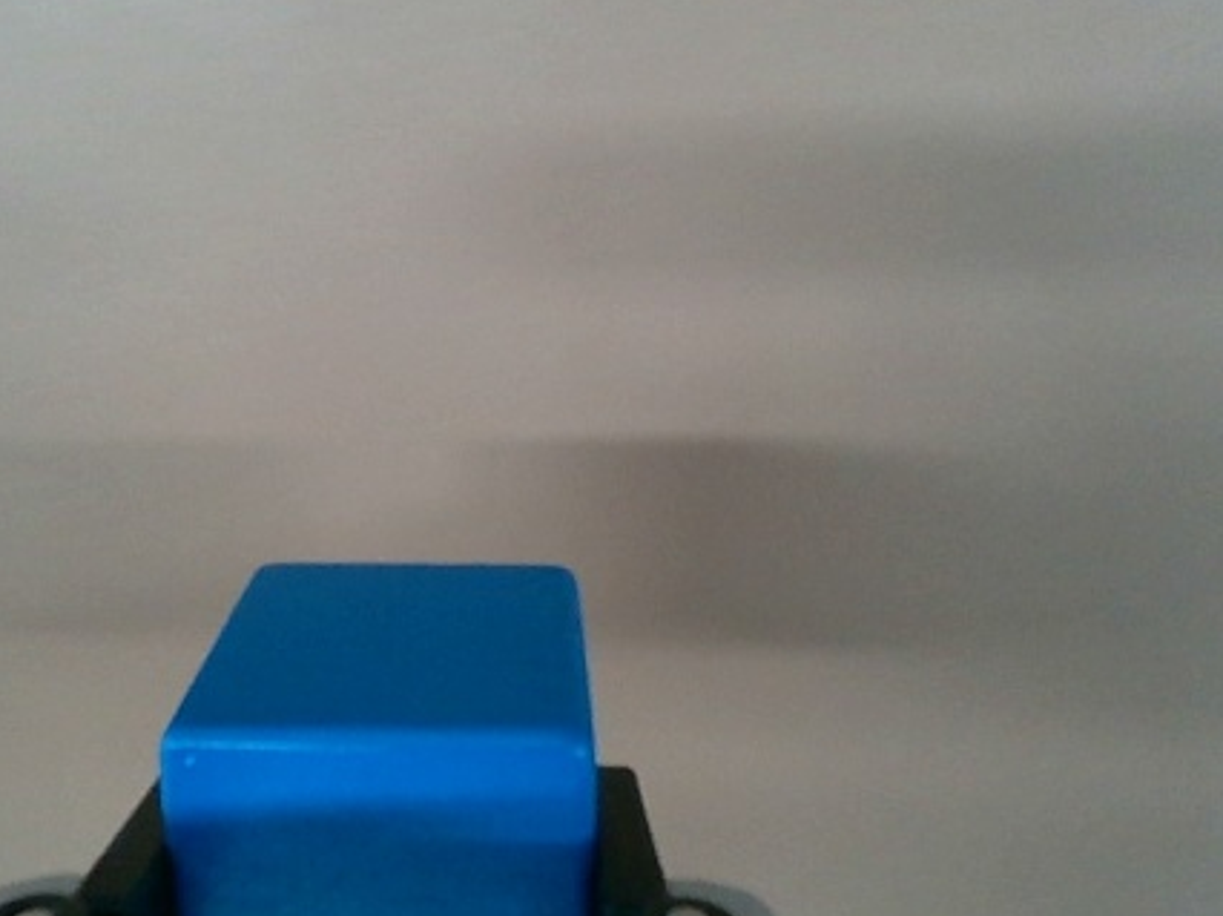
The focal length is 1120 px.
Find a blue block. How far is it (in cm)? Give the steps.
Pixel: (377, 765)
Edges: (167, 821), (595, 821)
Size in pixels = 595 - 167 = 428 px
Actual size ≈ 4.9 cm
Depth = focal length · actual size / size in pixels = 1120 · 4.9 / 428 = 12.8 cm
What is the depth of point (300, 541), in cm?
29.9
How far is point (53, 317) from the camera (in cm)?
28.5
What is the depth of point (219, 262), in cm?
27.5
